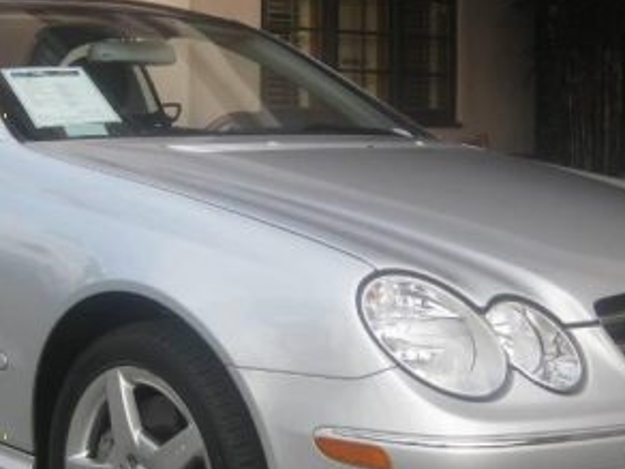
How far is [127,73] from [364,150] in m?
0.73

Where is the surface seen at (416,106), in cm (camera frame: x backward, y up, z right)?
(-1237, 110, 89)

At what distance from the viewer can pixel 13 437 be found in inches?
135

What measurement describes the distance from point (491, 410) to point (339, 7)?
9244mm

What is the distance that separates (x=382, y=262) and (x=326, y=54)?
899cm

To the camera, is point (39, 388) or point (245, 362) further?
point (39, 388)

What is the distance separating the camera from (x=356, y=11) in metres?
11.9

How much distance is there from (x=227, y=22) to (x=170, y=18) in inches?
13.4

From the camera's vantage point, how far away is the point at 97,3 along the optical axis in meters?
4.50

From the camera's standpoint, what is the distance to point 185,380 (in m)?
2.94

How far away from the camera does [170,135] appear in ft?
12.7

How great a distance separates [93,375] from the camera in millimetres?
3185

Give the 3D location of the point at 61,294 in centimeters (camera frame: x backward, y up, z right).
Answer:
(-325, -14, -57)

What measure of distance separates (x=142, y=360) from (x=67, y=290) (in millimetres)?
299

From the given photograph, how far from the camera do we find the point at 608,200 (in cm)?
363

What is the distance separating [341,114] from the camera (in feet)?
14.6

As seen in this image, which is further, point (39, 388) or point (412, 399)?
point (39, 388)

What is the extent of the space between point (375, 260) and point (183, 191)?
56cm

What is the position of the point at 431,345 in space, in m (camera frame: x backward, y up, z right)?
(-2.78, -0.21, 0.23)

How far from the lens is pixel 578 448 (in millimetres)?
2756
